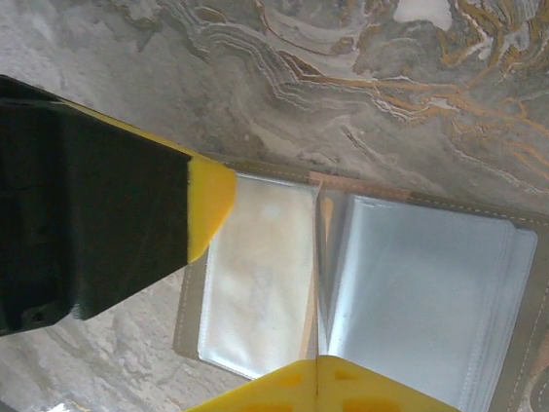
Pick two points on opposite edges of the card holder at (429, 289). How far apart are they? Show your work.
Real size ≈ 16.3 cm
Edge pixels: (186, 269), (543, 338)
Size in pixels = √((543 − 186)² + (338 − 269)²) = 364 px
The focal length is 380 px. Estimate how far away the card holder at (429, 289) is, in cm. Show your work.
Depth = focal length × real size / size in pixels = 380 × 16.3 / 364 = 17.0 cm
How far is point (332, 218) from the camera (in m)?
0.165
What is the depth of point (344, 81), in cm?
15.6
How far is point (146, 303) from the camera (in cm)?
21.0
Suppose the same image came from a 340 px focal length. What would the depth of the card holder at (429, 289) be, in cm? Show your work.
Depth = focal length × real size / size in pixels = 340 × 16.3 / 364 = 15.2 cm
